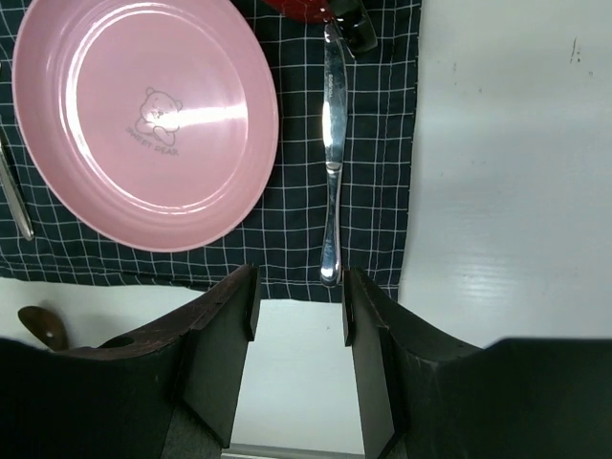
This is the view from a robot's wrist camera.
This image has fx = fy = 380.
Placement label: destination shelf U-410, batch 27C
(1) Give the 3D distance separating the plate at (144,119) and the spoon bowl at (43,326). I need it in inches.
Solution: 9.1 inches
(2) How far back from the lens is pixel (499,39)? I need it in inches.
Solution: 9.2 inches
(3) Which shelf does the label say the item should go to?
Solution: Shelf U-410
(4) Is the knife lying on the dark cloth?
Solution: Yes, the knife is lying on the dark cloth.
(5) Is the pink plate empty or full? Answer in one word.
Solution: Empty
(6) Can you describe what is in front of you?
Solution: A pink plate with a small bear drawing sits on a dark cloth with a light grid pattern, with a silver knife to its right and part of another metal utensil at the left edge. A red and black object is partly in view at the top, and a brown spoon-like item lies on the white surface at the lower left. Your two black gripper fingers reach in from the bottom.
